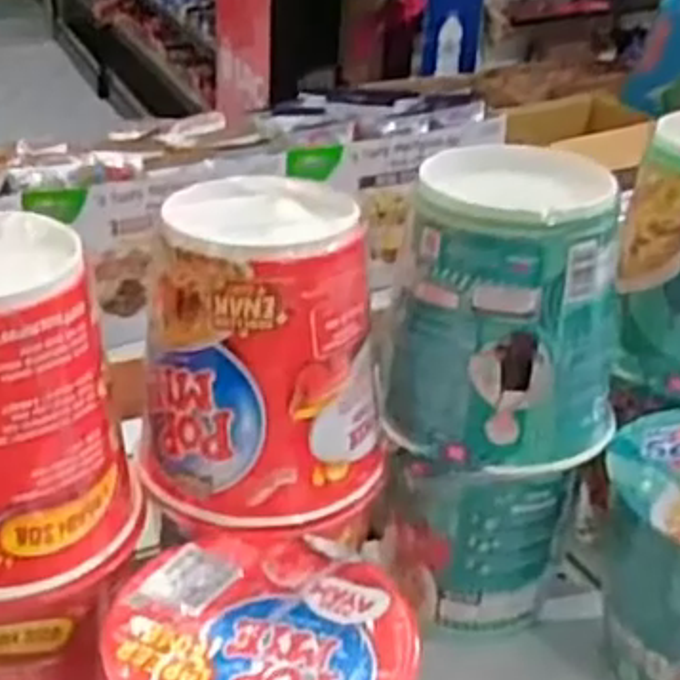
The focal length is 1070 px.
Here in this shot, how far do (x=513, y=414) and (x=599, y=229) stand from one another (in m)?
0.081

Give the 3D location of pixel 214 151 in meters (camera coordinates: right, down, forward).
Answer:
(-0.085, -0.127, 0.716)

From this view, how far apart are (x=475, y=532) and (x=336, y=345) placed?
0.125m

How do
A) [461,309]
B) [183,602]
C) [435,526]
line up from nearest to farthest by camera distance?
1. [183,602]
2. [461,309]
3. [435,526]

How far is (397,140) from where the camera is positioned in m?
0.740

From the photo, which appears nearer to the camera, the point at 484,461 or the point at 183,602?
the point at 183,602

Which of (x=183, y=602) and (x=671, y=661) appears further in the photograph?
(x=671, y=661)

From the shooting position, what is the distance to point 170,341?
0.398 metres

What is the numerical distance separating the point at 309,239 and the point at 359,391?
0.067 m

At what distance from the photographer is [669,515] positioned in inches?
16.77

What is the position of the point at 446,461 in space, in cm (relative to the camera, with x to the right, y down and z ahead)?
(4.4, 5.1, 44.9)

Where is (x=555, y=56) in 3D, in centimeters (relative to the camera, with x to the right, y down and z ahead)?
(55.7, -74.0, 284.6)

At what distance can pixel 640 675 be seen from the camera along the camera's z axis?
0.466m

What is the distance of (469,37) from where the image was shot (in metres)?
2.340

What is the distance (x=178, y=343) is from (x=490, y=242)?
0.127 m

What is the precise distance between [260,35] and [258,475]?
2.412 metres

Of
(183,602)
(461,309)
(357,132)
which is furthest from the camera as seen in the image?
(357,132)

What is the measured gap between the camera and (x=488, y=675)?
0.486 metres

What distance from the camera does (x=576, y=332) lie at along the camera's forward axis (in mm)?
437

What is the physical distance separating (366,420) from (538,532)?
4.53 inches

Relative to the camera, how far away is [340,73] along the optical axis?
256.8 centimetres

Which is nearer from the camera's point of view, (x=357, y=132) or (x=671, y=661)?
(x=671, y=661)

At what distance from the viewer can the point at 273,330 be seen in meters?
0.385
